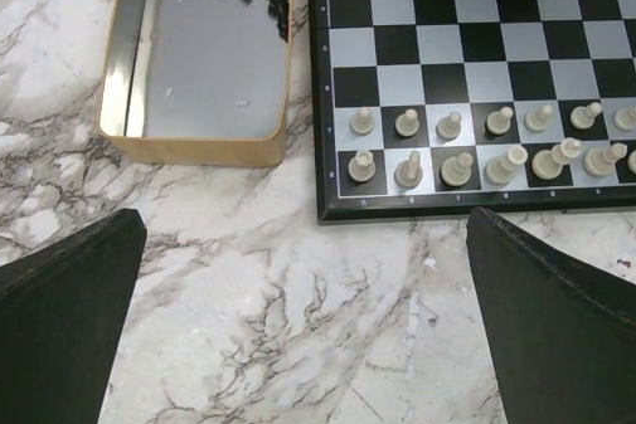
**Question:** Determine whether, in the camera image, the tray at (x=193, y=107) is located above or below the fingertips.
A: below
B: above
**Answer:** B

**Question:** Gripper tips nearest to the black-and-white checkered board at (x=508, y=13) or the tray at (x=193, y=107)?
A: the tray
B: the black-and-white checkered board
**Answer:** A

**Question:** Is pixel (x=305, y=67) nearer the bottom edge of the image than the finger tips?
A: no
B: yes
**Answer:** A

